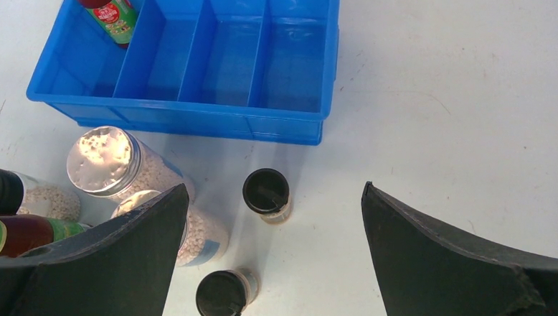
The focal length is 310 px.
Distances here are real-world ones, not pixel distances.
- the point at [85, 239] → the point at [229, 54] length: 0.396 metres
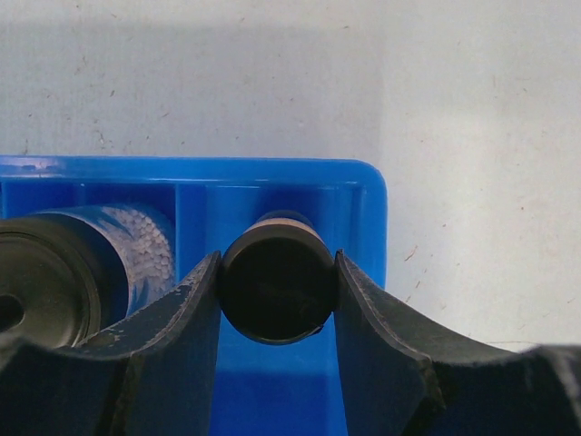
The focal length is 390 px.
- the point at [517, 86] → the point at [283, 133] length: 0.146 metres
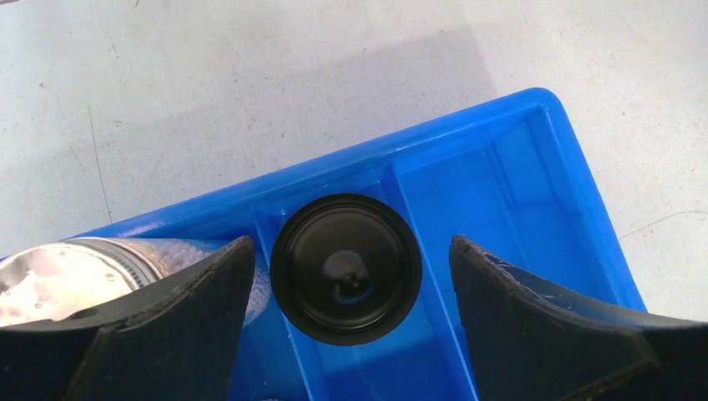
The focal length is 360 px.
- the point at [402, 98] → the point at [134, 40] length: 0.209 metres
